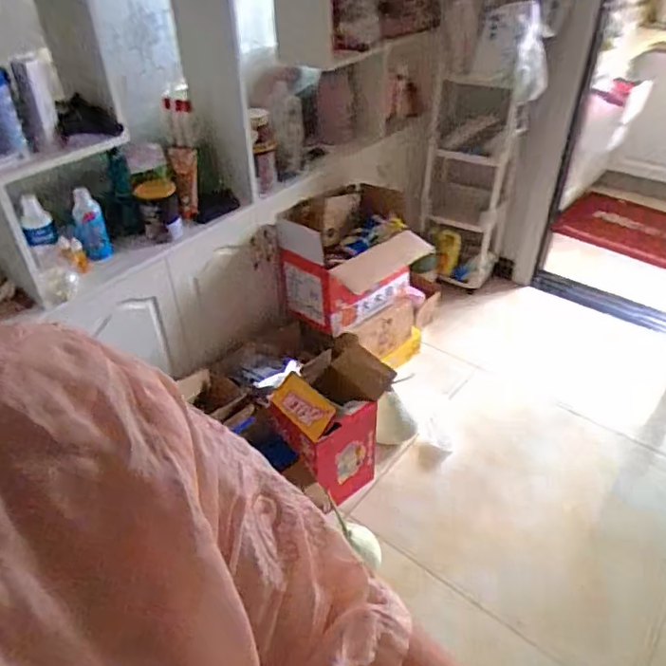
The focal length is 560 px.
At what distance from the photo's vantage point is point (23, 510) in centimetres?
19.1

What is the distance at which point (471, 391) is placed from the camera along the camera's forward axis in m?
1.664

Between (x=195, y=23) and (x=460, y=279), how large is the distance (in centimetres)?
105.5

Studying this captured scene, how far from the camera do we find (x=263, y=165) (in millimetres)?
1304

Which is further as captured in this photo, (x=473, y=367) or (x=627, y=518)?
(x=473, y=367)

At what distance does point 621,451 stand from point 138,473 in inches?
63.06

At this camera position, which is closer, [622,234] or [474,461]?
[474,461]

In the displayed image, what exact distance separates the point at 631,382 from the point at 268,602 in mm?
1858

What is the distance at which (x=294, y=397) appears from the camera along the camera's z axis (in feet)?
4.227

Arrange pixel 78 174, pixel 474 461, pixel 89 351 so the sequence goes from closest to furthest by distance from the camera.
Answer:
pixel 89 351 → pixel 78 174 → pixel 474 461

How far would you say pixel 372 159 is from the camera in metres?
1.526

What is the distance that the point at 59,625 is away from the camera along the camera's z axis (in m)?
0.198

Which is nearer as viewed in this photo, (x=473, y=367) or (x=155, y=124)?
(x=155, y=124)

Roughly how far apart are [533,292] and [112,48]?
138.1cm

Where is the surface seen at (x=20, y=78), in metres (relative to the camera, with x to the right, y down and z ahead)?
(-0.547, -0.445, 0.975)

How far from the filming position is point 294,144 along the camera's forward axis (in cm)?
137.6

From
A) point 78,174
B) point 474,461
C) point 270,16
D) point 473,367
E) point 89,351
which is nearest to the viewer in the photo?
point 89,351

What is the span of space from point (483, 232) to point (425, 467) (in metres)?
0.734

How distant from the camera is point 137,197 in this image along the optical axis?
1.241 meters

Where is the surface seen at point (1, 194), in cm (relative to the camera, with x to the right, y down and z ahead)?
(-59.6, -25.0, 100.2)

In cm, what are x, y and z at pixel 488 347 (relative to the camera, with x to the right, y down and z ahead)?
(49.1, 4.7, 176.5)

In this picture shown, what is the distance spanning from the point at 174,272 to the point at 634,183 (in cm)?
162.5

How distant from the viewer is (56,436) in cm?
19.8
